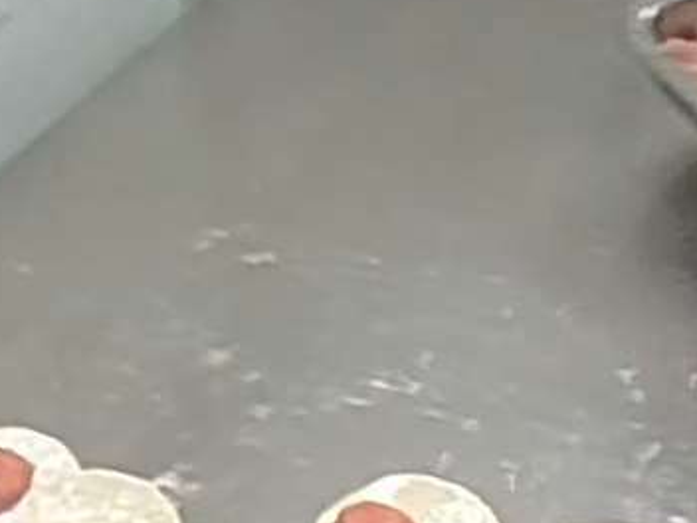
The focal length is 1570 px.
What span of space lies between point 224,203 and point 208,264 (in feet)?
0.18

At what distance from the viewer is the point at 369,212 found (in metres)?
0.86

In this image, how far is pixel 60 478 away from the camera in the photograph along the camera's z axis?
73.2 centimetres

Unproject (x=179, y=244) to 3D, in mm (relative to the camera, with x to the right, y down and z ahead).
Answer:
(-91, -9, 855)

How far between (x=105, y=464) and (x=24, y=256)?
16.5 cm

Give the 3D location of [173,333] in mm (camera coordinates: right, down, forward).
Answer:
(-88, 36, 803)

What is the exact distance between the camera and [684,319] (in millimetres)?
760

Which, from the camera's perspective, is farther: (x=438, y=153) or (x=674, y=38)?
(x=438, y=153)

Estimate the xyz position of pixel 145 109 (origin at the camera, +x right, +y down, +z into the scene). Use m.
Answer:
(-0.122, -0.092, 0.957)

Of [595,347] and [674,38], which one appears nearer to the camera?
[595,347]

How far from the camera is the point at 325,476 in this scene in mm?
717

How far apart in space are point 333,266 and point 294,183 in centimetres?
8.7

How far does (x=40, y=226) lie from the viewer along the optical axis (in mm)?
871

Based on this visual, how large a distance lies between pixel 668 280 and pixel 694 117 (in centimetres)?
9.4

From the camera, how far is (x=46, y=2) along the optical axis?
3.325 feet

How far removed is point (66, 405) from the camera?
779 millimetres

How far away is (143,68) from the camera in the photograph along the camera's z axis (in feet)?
3.27

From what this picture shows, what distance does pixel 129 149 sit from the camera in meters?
0.92

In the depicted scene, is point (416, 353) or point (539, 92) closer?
point (416, 353)

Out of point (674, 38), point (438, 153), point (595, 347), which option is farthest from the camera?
point (438, 153)

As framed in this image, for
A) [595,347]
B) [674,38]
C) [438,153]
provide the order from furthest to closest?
[438,153] → [674,38] → [595,347]

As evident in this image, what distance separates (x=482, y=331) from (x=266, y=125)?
0.774 ft

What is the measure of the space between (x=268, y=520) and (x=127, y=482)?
68mm
